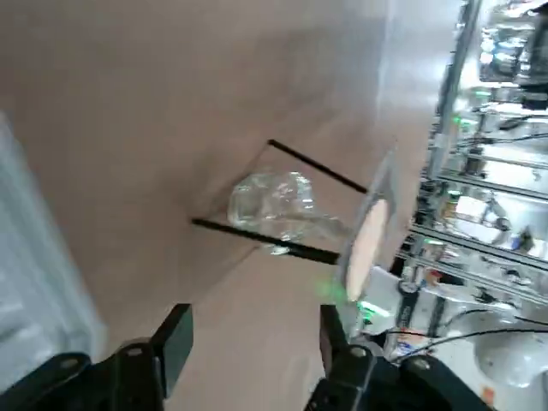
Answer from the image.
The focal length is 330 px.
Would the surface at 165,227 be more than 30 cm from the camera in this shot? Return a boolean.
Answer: false
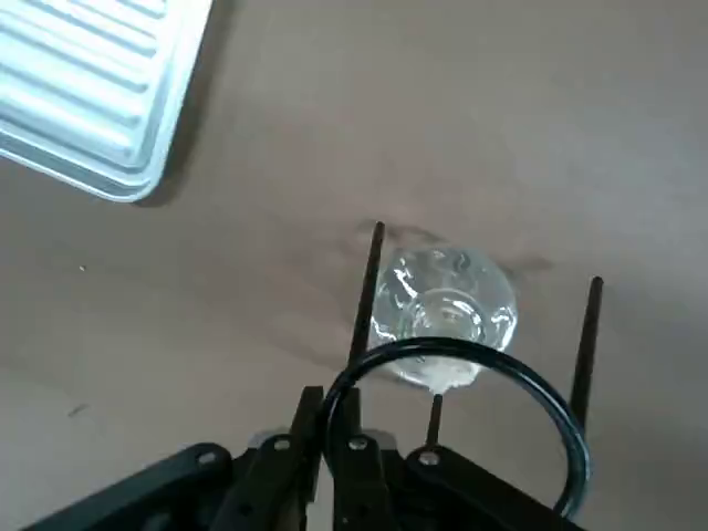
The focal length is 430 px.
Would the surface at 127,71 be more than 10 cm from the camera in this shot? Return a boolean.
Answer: true
